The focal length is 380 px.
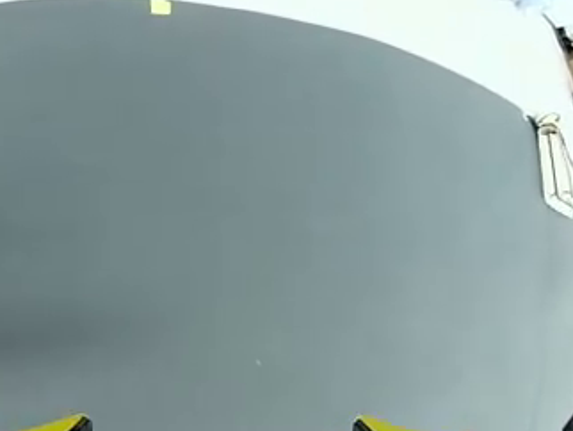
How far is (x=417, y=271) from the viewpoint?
1.165 ft

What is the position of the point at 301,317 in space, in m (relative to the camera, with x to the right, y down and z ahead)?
(0.013, 0.078, 0.284)

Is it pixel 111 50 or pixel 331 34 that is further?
pixel 331 34

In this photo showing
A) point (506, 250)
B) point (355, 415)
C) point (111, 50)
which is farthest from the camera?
point (506, 250)

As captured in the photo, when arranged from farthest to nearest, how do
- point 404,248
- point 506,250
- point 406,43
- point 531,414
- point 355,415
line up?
point 531,414 → point 506,250 → point 406,43 → point 404,248 → point 355,415

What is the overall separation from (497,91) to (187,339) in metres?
0.554

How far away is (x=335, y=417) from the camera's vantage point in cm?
29.4

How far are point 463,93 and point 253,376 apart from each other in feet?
1.393

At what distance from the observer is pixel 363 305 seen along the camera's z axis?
1.040ft

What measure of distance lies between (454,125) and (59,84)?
405 millimetres

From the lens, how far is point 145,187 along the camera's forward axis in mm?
236

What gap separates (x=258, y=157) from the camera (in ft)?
0.918

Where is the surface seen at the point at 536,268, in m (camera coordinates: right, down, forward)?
(0.415, 0.059, 0.518)

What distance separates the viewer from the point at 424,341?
356 mm

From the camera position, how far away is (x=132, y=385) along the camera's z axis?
0.216 meters

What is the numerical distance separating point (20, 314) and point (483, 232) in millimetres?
479

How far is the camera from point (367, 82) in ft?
1.141

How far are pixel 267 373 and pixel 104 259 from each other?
0.481ft

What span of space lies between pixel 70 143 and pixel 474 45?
0.549 m

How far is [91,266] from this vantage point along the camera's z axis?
0.698ft

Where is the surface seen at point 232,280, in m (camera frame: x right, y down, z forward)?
(-0.038, 0.045, 0.259)

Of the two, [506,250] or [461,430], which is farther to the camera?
[506,250]

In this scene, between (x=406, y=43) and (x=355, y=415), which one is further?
(x=406, y=43)
